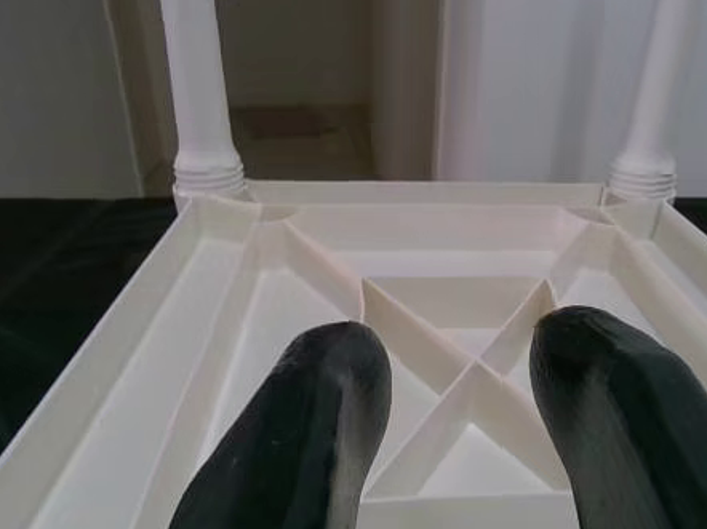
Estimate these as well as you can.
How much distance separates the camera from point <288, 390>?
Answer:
74 millimetres.
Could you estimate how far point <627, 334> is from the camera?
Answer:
81 millimetres.
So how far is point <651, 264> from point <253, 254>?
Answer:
233 millimetres.
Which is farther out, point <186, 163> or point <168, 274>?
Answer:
Point <186, 163>.
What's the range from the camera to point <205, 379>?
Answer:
263 millimetres.
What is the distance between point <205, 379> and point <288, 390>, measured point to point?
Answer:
199 millimetres.
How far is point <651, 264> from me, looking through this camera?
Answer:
363 millimetres.
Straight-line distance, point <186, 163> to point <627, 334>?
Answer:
403 millimetres.
